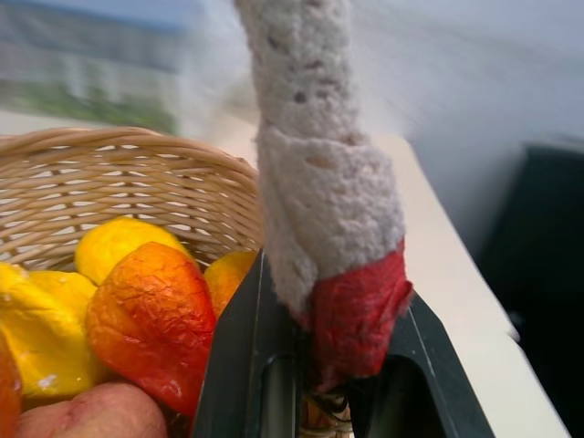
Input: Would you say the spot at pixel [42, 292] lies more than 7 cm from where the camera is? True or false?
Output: true
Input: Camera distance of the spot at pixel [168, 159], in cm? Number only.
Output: 20.1
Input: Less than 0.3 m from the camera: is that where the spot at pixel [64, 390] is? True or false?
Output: true
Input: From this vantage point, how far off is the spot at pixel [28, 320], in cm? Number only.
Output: 15.2
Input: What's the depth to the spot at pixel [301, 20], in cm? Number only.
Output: 6.0
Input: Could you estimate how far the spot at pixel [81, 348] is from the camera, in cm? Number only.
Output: 15.5
